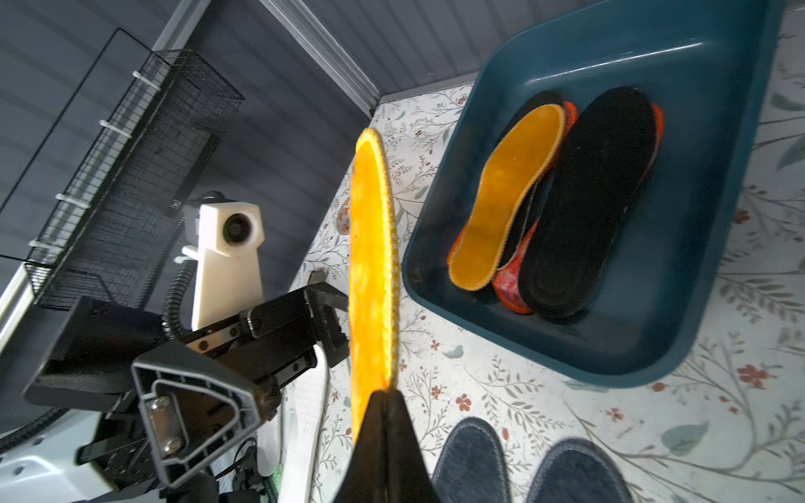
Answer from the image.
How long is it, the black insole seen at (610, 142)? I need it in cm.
23.0
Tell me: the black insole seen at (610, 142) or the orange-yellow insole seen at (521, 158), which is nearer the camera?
black insole
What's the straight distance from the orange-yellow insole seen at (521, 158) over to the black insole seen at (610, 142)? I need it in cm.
8.3
